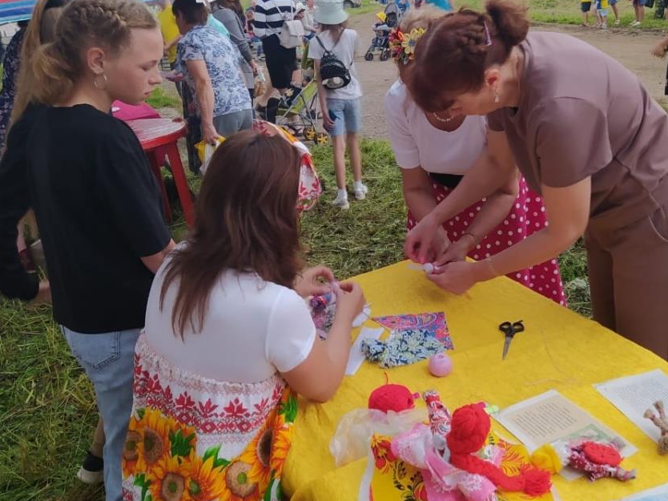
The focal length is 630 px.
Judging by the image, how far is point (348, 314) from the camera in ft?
5.54

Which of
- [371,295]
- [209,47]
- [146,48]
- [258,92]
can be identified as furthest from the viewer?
[258,92]

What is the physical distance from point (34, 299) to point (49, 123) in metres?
0.70

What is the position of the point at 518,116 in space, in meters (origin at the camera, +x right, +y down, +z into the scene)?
(0.47, -0.34, 1.55)

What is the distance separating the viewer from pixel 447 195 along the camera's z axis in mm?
2424

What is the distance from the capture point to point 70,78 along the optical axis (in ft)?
5.52

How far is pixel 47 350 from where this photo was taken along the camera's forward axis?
358 cm

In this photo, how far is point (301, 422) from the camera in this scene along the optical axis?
155 cm

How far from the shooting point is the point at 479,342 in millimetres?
1752

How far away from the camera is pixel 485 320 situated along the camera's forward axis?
1859mm

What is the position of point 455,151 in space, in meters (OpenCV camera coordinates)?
(0.45, -0.36, 2.27)

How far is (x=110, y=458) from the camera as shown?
1.94 meters

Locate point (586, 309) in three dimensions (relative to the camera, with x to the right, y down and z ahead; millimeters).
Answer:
(1379, 323, 3375)

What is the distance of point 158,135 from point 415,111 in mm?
2569

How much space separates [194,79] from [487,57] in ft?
11.0

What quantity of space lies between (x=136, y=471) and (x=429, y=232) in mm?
1156

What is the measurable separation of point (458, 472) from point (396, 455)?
152mm

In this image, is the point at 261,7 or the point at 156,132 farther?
the point at 261,7

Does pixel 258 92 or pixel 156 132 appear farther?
pixel 258 92

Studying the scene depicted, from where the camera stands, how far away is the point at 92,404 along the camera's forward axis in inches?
122

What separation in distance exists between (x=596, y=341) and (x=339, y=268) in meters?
2.67

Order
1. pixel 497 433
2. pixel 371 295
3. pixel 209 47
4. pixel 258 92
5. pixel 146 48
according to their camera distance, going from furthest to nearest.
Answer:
1. pixel 258 92
2. pixel 209 47
3. pixel 371 295
4. pixel 146 48
5. pixel 497 433

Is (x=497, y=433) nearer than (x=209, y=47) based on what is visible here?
Yes
